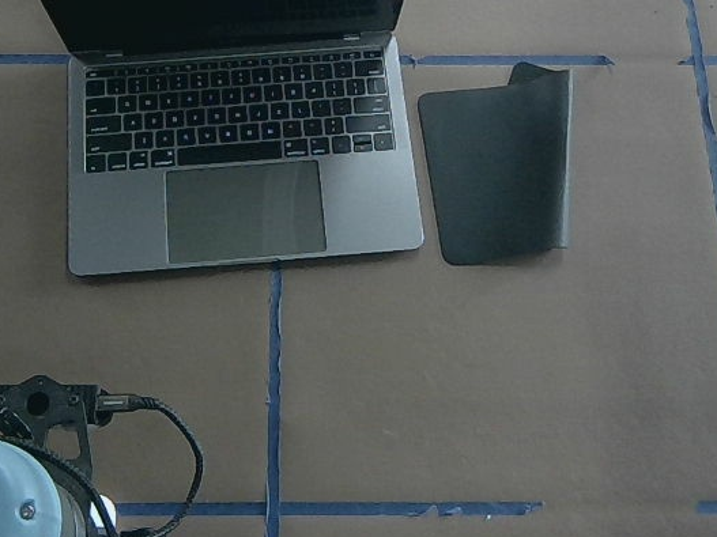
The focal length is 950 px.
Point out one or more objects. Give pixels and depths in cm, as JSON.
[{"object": "grey laptop", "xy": [271, 63], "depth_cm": 88.8}]
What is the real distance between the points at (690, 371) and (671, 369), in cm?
1.6
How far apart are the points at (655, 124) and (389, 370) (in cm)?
34.1
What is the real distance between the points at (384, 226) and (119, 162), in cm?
24.3
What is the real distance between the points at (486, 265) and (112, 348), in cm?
32.8
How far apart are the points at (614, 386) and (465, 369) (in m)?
0.124
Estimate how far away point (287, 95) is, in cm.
87.2
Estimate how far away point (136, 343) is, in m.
0.800
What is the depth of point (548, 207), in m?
0.828
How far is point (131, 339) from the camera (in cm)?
80.2
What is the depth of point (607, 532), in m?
0.756
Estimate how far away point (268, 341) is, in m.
0.803
